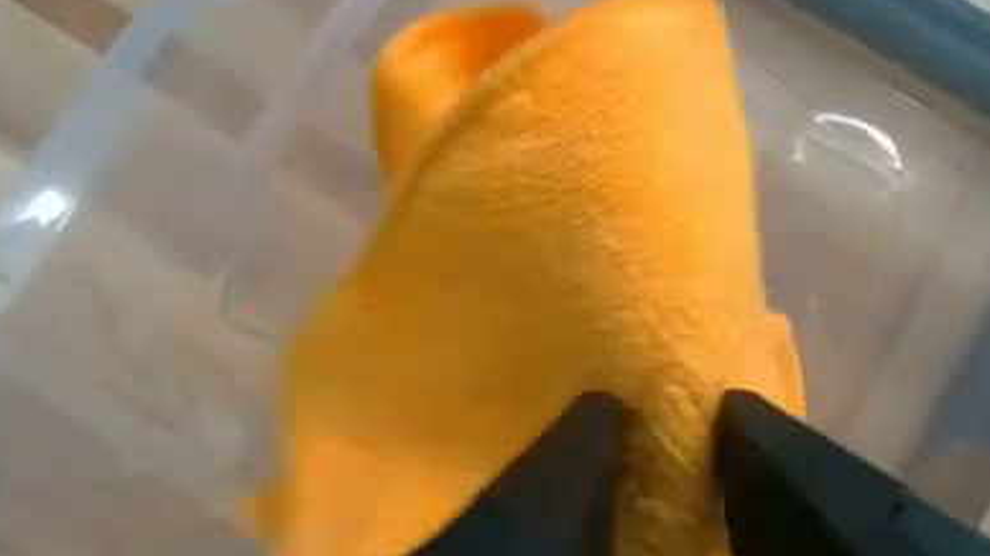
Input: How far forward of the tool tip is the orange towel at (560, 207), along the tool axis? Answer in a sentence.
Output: Ignoring sideways offset, the orange towel at (560, 207) is ahead of the fingertips along the tool axis by 1.2 cm.
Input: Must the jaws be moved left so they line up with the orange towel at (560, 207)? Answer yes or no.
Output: yes
